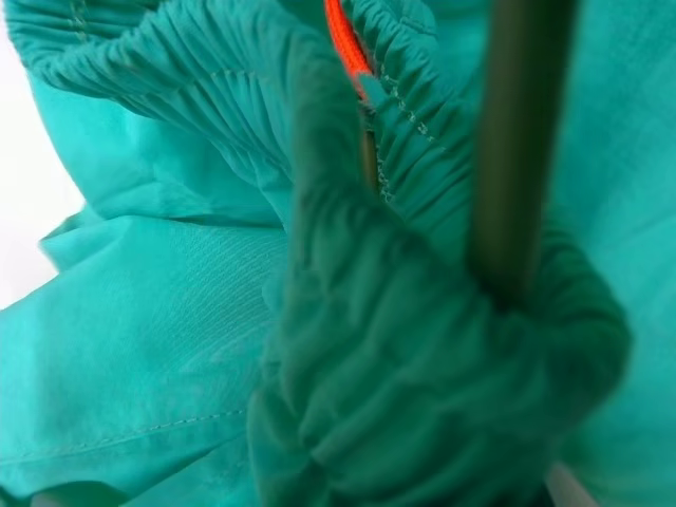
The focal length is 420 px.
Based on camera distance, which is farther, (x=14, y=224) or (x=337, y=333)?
(x=14, y=224)

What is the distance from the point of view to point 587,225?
115 mm

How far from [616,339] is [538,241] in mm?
20

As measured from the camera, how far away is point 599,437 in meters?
0.100

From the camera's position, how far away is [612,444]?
0.323 feet

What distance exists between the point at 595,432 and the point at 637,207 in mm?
60

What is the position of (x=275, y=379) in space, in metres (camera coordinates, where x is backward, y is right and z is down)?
(-0.077, -0.012, 0.023)

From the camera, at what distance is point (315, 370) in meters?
0.076

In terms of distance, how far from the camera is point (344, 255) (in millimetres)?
85

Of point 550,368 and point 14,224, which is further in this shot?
point 14,224

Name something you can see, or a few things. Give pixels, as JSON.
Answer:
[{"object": "shorts", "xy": [160, 350]}]

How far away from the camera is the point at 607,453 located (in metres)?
0.098

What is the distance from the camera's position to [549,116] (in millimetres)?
61

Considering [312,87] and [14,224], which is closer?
[312,87]

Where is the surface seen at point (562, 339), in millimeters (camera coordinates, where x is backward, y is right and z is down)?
(-87, 47, 18)

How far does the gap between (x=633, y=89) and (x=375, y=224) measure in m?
0.100

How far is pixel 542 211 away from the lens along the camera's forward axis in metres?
0.065

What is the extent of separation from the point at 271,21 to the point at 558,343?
8.8 centimetres
